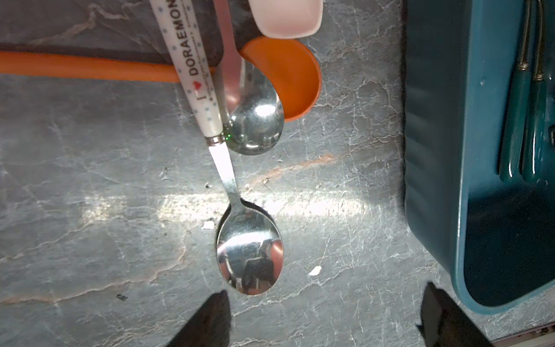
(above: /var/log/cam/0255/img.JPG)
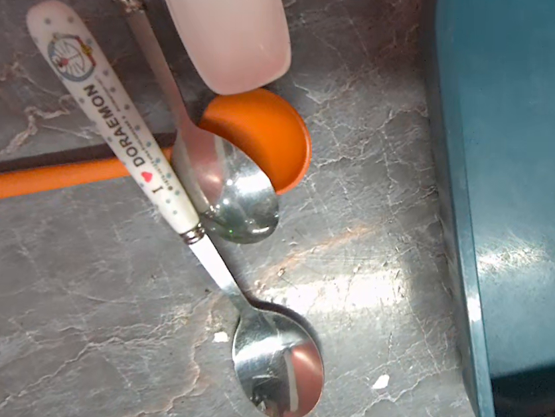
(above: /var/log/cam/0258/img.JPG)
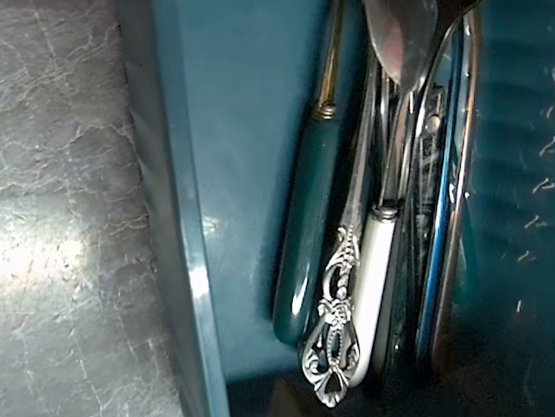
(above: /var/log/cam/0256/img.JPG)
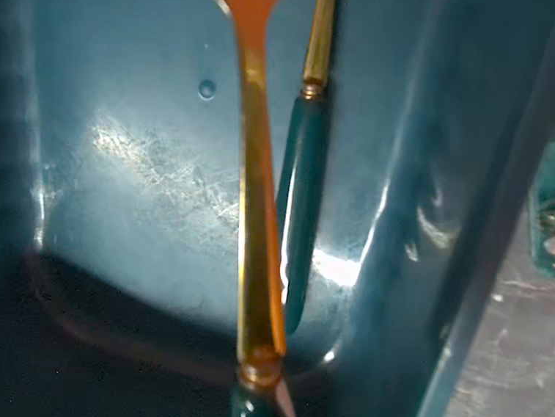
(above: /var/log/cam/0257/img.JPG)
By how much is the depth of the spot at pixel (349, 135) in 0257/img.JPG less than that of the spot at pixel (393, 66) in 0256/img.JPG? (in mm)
40 mm.
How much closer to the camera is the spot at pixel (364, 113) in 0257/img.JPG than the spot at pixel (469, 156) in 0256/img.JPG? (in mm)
85 mm.
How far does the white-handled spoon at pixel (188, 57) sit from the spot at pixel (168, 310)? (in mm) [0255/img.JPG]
136 mm.
